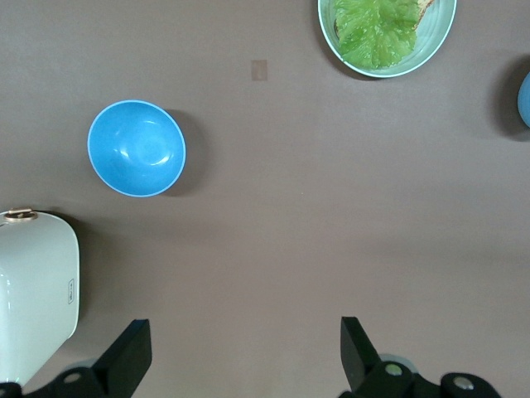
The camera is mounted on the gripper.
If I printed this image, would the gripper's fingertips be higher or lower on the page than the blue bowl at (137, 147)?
lower
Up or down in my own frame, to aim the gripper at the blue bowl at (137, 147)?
up
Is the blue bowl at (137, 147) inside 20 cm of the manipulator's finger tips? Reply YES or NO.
NO
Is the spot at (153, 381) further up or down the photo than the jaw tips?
down
